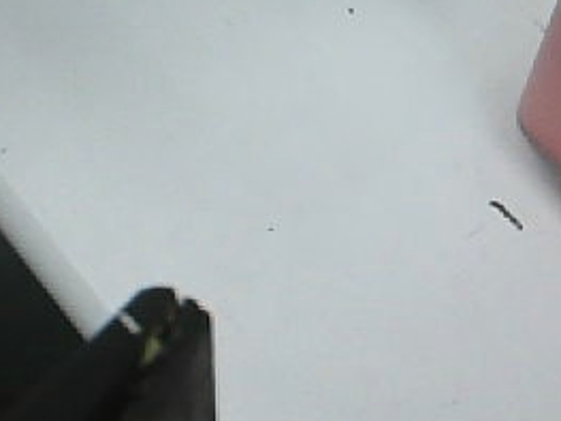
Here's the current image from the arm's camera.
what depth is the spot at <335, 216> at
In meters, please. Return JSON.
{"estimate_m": 0.380}
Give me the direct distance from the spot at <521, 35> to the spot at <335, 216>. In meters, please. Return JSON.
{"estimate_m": 0.111}
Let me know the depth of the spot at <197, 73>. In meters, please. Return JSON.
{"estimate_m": 0.396}
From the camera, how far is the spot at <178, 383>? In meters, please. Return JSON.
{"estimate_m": 0.105}
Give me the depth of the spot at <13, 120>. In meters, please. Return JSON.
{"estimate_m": 0.384}
